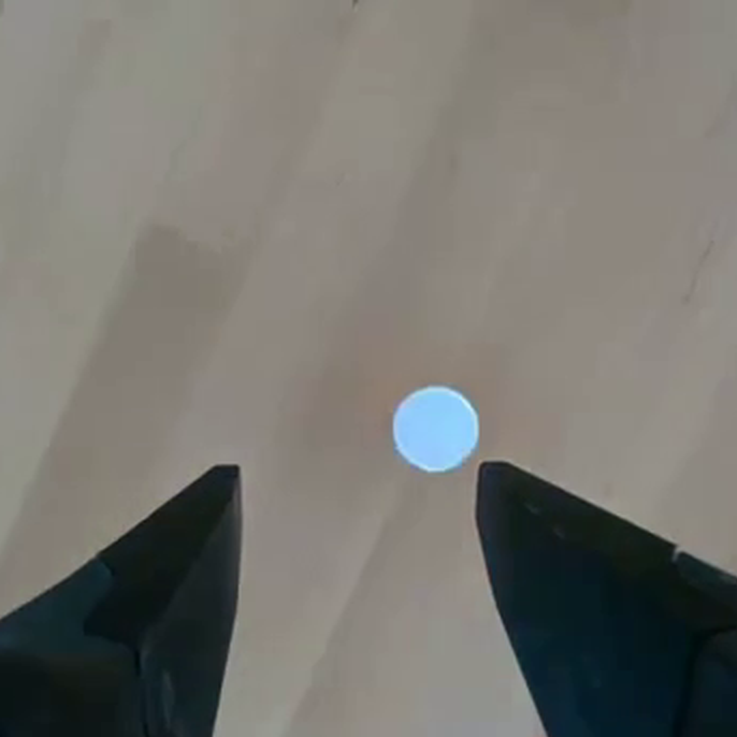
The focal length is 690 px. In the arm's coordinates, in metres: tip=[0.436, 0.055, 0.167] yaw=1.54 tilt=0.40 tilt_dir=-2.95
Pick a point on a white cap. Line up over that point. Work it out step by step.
White cap: at (435, 426)
Going straight down, the gripper lands at: (350, 437)
Offset right in the picture ≈ 0.026 m
Offset up in the picture ≈ 0.007 m
Picture right, in the arm's axes = (cos(yaw), sin(yaw)) = (cos(1.54), sin(1.54)) = (0.031, 1.000)
Picture up, in the arm's axes = (-sin(yaw), cos(yaw)) = (-1.000, 0.031)
Move = offset right · picture right + offset up · picture up = 0.026 · (0.031, 1.000) + 0.007 · (-1.000, 0.031) = (-0.006, 0.026) m
Target = tip + move = (0.436, 0.055) + (-0.006, 0.026) = (0.430, 0.081) m
Length of the move = √((-0.006)² + 0.026²) = 0.027 m
Lined up already (within 0.02 m)? 0.027 ≥ 0.02, so no
